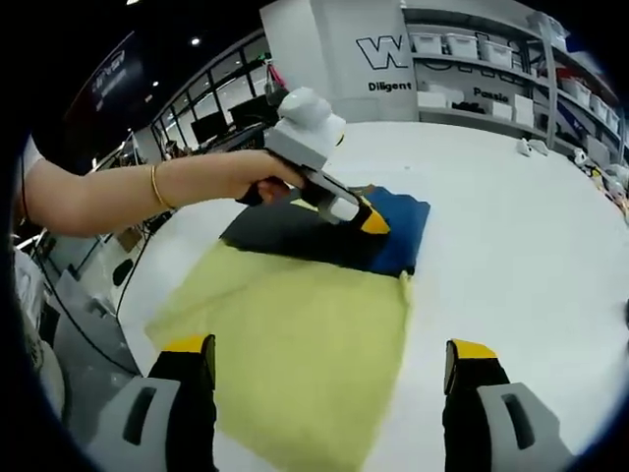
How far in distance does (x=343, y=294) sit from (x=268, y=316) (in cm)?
9.1

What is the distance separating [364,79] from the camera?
1.861m

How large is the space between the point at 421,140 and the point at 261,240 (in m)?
0.594

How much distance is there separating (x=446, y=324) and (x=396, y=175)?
0.333 metres

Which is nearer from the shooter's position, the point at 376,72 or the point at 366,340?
the point at 366,340

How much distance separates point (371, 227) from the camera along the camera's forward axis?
0.252m

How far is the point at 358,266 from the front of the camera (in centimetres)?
25.1

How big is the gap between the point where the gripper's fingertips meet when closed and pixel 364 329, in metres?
0.076

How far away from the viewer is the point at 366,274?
24.2 centimetres

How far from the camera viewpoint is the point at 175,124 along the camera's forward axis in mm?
3603

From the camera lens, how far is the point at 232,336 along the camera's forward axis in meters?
0.213

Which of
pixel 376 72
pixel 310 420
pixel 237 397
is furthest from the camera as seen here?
pixel 376 72

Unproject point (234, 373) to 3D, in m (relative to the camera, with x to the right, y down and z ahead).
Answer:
(-0.099, 0.138, 0.178)

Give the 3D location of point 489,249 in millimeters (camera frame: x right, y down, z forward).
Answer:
(224, 4, 219)

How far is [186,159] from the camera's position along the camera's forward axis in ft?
0.657

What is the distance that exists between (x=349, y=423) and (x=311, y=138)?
10.41 inches

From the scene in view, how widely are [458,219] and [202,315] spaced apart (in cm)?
40.6

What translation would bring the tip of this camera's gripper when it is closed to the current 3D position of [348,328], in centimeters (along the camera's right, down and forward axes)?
(1.1, 2.8, 7.0)

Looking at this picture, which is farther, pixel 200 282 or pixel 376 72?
pixel 376 72

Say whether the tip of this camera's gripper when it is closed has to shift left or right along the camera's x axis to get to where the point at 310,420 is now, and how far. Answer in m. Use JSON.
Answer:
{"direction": "left", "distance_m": 0.025}

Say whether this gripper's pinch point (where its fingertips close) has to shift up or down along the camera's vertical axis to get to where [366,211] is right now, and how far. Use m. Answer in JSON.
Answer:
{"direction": "up", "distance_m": 0.096}

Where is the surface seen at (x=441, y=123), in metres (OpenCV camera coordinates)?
(1.300, -1.381, 1.766)

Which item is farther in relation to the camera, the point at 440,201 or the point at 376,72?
the point at 376,72

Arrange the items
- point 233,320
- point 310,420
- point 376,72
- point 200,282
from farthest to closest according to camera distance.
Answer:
point 376,72 > point 200,282 > point 233,320 > point 310,420

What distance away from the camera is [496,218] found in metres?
0.254

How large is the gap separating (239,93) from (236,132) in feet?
5.726

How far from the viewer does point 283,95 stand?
2.019 m
